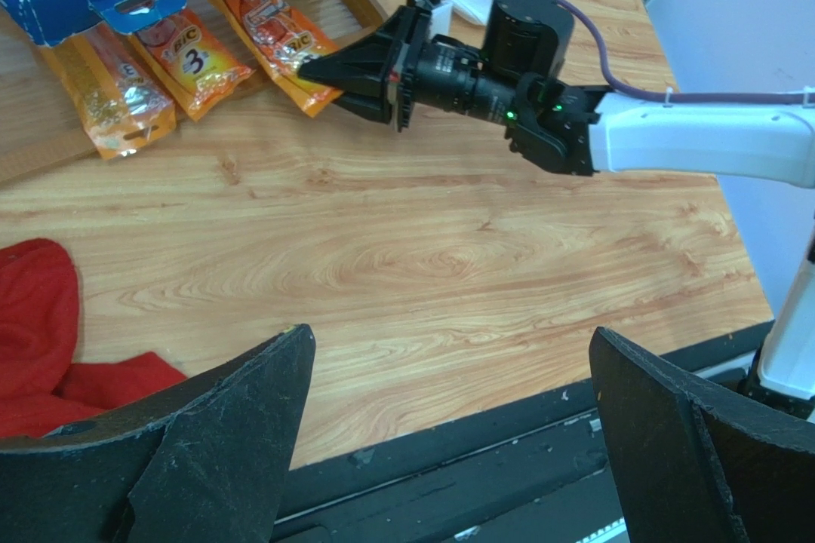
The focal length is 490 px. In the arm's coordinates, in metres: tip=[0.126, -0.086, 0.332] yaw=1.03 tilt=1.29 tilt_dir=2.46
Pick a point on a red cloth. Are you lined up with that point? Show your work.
Red cloth: at (34, 393)
Spot straight below the gripper: (292, 423)
Error right in the image ≈ -0.174 m
Error up in the image ≈ 0.008 m
Image right, in the arm's axes = (cos(yaw), sin(yaw)) = (cos(1.03), sin(1.03)) = (0.515, 0.857)
Image up, in the arm's axes = (-sin(yaw), cos(yaw)) = (-0.857, 0.515)
Move = error right · image right + error up · image up = -0.174 · (0.515, 0.857) + 0.008 · (-0.857, 0.515) = (-0.096, -0.145) m
New position = tip + move = (0.126, -0.086) + (-0.096, -0.145) = (0.030, -0.231) m
Length of the move = √((-0.096)² + (-0.145)²) = 0.174 m
Lined up (within 0.02 m)? 0.174 ≥ 0.02, so no
